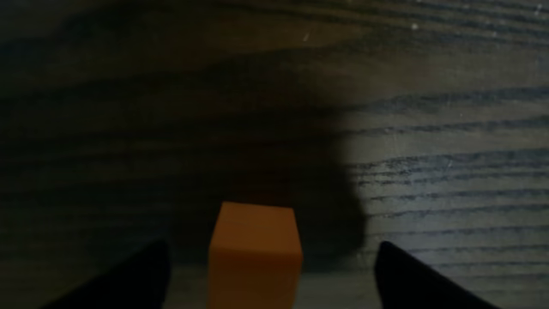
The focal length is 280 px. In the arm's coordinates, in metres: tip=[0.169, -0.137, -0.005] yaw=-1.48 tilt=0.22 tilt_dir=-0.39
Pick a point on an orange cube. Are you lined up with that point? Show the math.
Orange cube: pixel (256, 257)
Where the gripper would land: (269, 258)
Gap right in the image ≈ -0.005 m
Gap up in the image ≈ 0.014 m
Image right, in the arm's axes = (cos(yaw), sin(yaw)) = (cos(-1.48), sin(-1.48)) = (0.091, -0.996)
Image up, in the arm's axes = (-sin(yaw), cos(yaw)) = (0.996, 0.091)
Move = gap right * image right + gap up * image up = -0.005 * (0.091, -0.996) + 0.014 * (0.996, 0.091) = (0.013, 0.006) m
New position = tip + move = (0.169, -0.137) + (0.013, 0.006) = (0.182, -0.131) m
Length of the move = sqrt(0.013^2 + 0.006^2) = 0.014 m
Lined up (within 0.02 m)? 0.014 < 0.02, so yes
